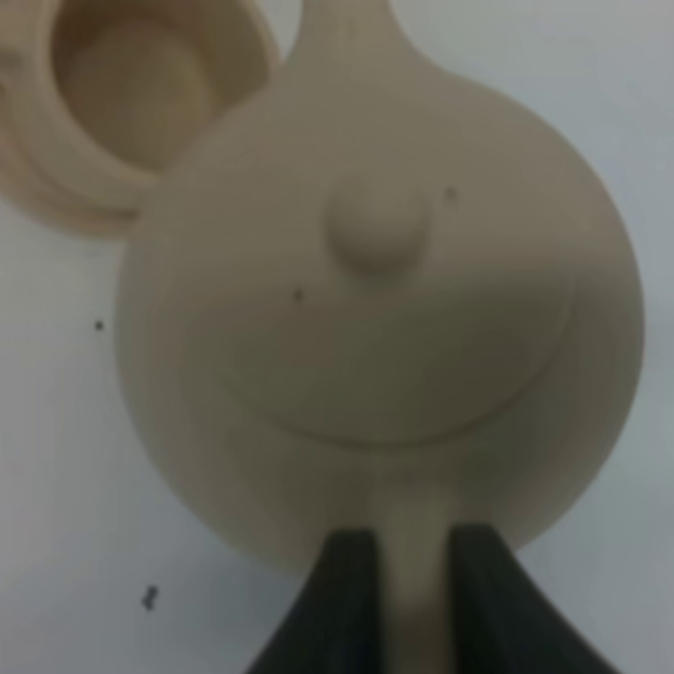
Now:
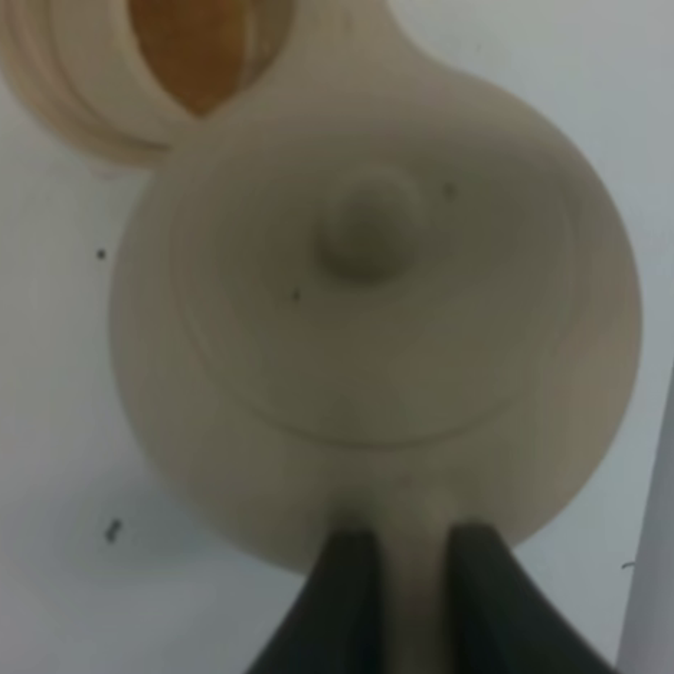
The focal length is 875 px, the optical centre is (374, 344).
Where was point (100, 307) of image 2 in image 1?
[100, 374]
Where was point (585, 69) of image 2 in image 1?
[582, 84]
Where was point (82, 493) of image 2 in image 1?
[109, 559]
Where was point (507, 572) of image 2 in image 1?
on the gripper
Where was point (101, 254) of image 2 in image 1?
[97, 325]
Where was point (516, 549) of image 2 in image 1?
[611, 589]
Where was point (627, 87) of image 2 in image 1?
[635, 94]
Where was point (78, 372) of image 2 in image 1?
[87, 439]
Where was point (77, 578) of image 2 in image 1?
[115, 647]
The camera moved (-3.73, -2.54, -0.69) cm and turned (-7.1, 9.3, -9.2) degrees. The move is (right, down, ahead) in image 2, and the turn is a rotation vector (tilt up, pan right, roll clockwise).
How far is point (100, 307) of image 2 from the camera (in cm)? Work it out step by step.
Match in image 1: (100, 374)
Lens distortion: small
With the camera's turn undone = (100, 374) rotated by (7.1, -9.3, 9.2) degrees = (-60, 204)
Parallax in x = -60 - 100 = -160 px
Pixels from centre = -60 - 374 = -434 px
Depth = (focal length * move right - pixels from centre * move ahead) / parallax = (875 * (-3.73) - (-434) * (-0.69)) / (-160) = (-3263.75 - 299.46) / (-160) = -3563.21 / (-160) = 22.3 cm
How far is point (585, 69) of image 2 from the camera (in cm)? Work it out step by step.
Match in image 1: (582, 84)
Lens distortion: small
With the camera's turn undone = (582, 84) rotated by (7.1, -9.3, 9.2) degrees = (490, -3)
Parallax in x = 490 - 585 = -95 px
Pixels from centre = 490 - 374 = 116 px
Depth = (focal length * move right - pixels from centre * move ahead) / parallax = (875 * (-3.73) - 116 * (-0.69)) / (-95) = (-3263.75 - (-80.04)) / (-95) = -3183.71 / (-95) = 33.5 cm
